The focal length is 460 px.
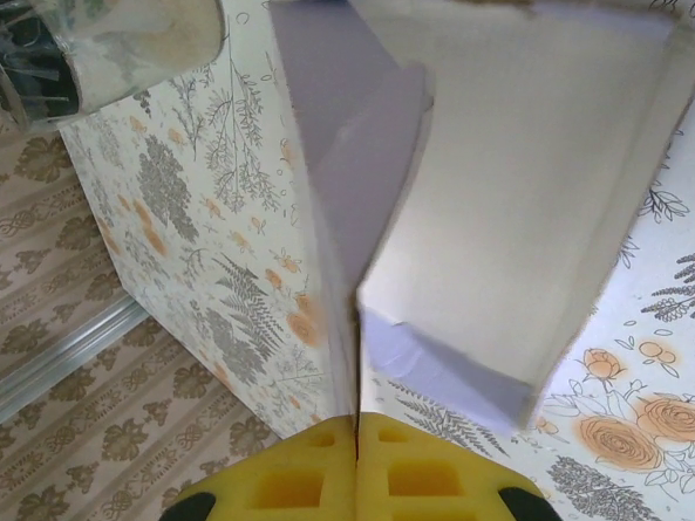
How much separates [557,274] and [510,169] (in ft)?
0.17

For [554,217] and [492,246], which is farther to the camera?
[492,246]

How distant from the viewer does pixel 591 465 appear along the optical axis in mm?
262

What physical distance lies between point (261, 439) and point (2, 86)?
686 millimetres

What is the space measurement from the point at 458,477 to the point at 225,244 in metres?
0.37

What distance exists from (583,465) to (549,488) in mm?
51

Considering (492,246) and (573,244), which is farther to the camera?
(492,246)

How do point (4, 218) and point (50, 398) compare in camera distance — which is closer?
point (4, 218)

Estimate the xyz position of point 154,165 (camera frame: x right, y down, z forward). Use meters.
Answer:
(-0.175, -0.086, 0.413)

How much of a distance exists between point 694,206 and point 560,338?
8.9cm

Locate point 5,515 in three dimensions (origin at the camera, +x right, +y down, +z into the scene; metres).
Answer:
(-0.488, 0.364, 0.647)

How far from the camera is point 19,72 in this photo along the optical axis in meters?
0.18

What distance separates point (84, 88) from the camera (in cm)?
20.7

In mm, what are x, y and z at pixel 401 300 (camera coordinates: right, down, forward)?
(32, 23, 270)

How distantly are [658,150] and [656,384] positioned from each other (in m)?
0.11

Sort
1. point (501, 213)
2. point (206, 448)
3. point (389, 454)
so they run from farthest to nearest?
point (206, 448)
point (501, 213)
point (389, 454)

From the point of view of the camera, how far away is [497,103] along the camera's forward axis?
0.559ft

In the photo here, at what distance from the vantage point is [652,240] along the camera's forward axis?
16.7 centimetres

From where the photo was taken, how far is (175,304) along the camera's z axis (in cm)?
63.7

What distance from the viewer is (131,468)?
0.71 metres

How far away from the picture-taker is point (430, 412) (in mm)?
349

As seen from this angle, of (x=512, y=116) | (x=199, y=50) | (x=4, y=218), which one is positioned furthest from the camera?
(x=4, y=218)

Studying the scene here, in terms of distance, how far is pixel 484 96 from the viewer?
0.565ft
